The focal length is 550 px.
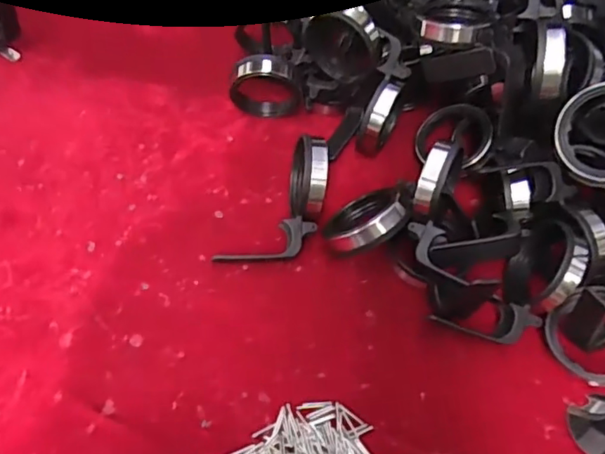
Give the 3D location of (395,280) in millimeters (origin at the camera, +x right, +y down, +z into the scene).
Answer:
(75, 44, 446)

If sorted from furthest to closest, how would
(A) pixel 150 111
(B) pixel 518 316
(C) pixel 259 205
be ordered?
(A) pixel 150 111 > (C) pixel 259 205 > (B) pixel 518 316

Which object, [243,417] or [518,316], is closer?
[243,417]

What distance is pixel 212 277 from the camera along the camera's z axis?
1.423ft

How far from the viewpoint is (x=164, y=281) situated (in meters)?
0.427

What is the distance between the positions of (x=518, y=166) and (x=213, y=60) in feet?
1.100

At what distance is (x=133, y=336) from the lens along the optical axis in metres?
0.397

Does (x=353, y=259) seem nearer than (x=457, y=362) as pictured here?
No

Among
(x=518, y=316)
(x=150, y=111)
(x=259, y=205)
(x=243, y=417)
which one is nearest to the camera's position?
(x=243, y=417)

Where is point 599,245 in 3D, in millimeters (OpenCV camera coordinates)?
(223, 14, 418)

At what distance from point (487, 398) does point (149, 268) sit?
0.894ft

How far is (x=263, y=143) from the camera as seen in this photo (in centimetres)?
52.4

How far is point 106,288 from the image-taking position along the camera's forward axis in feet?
1.372

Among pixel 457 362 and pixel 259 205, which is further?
pixel 259 205

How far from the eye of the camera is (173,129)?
52.7 cm

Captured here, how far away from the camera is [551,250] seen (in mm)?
451

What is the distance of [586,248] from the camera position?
15.97 inches

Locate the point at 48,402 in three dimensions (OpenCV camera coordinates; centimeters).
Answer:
(-17.1, 11.8, 36.1)

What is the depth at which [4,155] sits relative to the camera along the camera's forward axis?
0.486 meters

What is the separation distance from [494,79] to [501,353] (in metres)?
0.226

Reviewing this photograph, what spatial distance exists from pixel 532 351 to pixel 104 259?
0.341 meters

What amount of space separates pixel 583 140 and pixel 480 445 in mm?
261

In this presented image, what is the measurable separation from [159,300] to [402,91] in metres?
0.274
